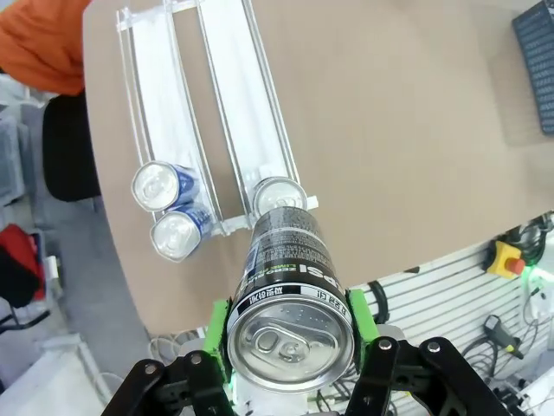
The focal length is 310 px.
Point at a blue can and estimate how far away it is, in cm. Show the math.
Pixel: (179, 231)
Endpoints: (166, 214), (197, 246)
Apparent size = √((197 - 166)² + (246 - 214)²) = 45 px
True size ≈ 4.7 cm
Distance = focal length × true size / apparent size = 310 × 4.7 / 45 = 32.4 cm
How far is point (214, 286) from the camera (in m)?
0.463
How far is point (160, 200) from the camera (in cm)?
30.2
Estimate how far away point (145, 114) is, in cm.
41.7
